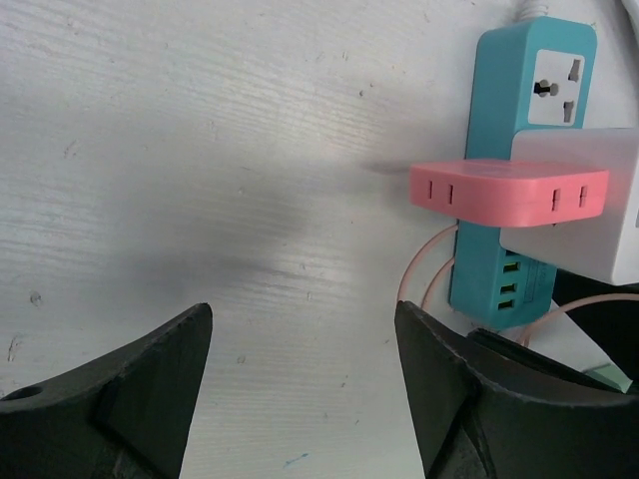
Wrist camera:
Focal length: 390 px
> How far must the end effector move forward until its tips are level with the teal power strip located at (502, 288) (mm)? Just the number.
42
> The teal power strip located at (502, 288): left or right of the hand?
right
